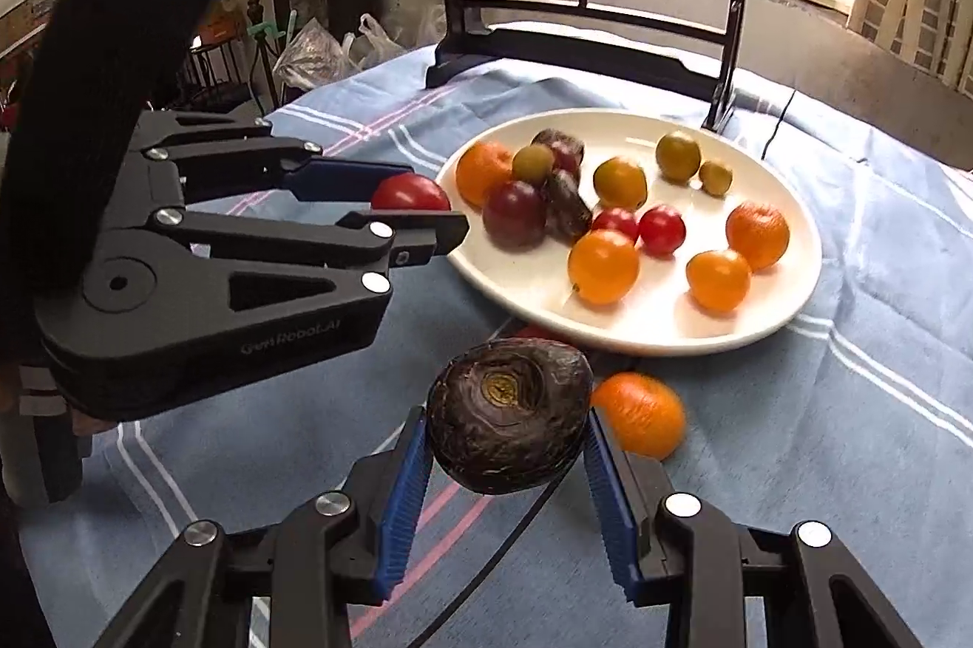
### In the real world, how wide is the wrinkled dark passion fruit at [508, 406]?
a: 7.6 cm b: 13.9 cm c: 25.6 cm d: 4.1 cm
d: 4.1 cm

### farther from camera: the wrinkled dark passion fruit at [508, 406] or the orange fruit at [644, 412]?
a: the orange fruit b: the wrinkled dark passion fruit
a: the orange fruit

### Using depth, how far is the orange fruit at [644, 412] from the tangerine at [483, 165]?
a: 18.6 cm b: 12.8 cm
a: 18.6 cm

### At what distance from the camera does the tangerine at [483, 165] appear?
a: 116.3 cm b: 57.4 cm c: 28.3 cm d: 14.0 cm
c: 28.3 cm

